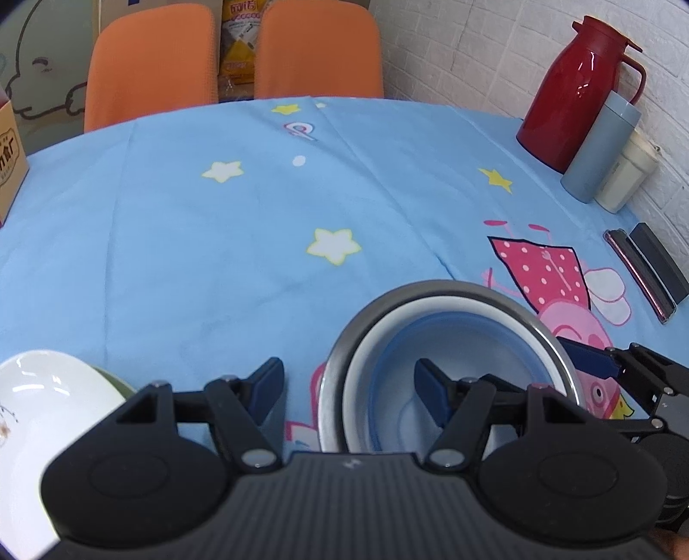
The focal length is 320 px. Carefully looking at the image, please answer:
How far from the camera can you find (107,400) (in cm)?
9.2

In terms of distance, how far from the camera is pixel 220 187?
0.245 m

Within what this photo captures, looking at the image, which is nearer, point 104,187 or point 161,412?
point 161,412

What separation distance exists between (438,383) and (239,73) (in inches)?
45.46

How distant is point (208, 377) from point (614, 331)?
340mm

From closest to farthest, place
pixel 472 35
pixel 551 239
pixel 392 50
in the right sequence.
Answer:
pixel 551 239
pixel 472 35
pixel 392 50

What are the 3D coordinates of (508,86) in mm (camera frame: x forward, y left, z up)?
(567, -349, 457)

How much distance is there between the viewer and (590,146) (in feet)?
1.097

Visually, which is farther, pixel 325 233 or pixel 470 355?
pixel 325 233

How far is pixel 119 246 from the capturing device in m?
0.188

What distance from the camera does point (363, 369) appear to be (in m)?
0.126

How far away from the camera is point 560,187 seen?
15.71 inches

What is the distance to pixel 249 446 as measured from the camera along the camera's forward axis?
6.3 cm

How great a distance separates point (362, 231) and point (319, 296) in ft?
0.228

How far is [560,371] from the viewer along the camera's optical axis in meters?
0.132

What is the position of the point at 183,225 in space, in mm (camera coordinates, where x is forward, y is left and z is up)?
(212, 128, 45)

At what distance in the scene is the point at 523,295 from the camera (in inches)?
9.30

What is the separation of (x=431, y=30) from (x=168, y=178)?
0.893 m

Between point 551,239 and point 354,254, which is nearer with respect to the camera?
point 354,254

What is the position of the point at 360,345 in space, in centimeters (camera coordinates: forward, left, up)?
(13.0, -0.2, -2.4)

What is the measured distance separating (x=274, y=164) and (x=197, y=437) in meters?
0.238

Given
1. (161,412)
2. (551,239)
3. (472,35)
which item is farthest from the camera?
(472,35)

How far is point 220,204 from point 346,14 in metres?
0.795
